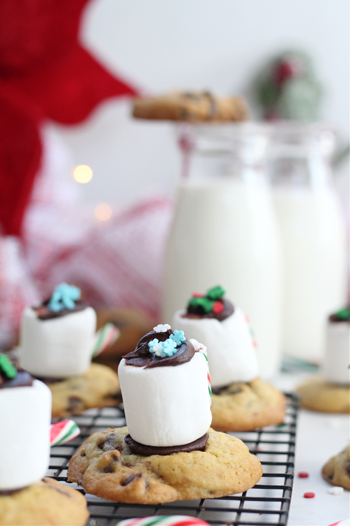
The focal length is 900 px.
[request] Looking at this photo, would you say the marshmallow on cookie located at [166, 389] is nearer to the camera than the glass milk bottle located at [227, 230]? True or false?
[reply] True.
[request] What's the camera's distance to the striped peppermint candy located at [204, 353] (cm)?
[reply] The striped peppermint candy located at [204, 353] sits about 31.7 centimetres away.
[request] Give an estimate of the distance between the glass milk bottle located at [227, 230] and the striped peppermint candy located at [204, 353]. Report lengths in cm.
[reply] Just about 15.0 centimetres.
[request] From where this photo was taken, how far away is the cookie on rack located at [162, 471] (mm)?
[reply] 302 millimetres from the camera.
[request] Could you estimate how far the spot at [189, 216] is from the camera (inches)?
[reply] It's about 18.2 inches away.
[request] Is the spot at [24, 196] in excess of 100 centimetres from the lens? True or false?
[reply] False.
